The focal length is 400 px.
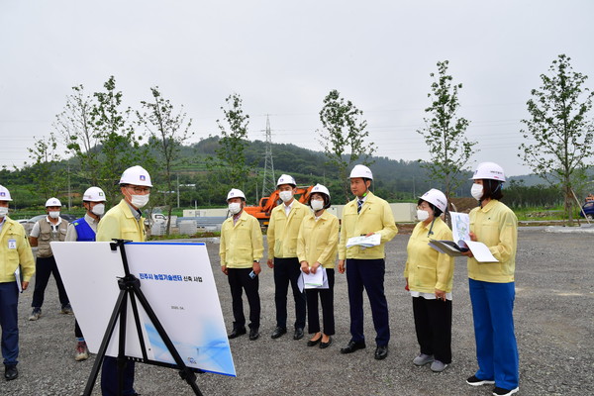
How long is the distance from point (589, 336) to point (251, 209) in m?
19.0

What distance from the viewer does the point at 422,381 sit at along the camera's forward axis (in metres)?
3.83

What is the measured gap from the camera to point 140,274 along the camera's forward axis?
2314mm

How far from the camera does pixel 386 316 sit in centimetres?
458

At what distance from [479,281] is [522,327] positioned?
2.27 metres

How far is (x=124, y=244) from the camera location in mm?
2295

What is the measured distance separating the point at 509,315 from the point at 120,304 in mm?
3199

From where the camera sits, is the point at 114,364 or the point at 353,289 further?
the point at 353,289

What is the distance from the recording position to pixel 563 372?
3.91 m

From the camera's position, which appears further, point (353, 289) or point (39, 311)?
point (39, 311)

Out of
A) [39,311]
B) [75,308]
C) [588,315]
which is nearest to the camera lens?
[75,308]

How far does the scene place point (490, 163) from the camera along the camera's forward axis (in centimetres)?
375

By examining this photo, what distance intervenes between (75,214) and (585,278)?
104 feet

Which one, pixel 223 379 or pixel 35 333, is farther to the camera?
pixel 35 333

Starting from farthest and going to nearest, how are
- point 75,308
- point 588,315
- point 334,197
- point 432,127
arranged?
point 334,197 → point 432,127 → point 588,315 → point 75,308

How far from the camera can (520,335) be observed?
5.00 metres

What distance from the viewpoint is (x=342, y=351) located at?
4.62m

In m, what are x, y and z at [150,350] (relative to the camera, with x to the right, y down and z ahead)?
(-0.90, 0.94, 2.45)

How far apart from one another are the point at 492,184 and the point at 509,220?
1.25 feet

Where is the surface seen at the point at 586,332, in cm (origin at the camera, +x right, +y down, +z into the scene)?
(369, 171, 504)

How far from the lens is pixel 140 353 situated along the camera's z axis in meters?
2.49

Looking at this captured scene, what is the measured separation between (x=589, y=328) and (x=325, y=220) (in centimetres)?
374

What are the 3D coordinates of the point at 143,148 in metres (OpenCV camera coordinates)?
(-7.21, -2.34, 18.55)
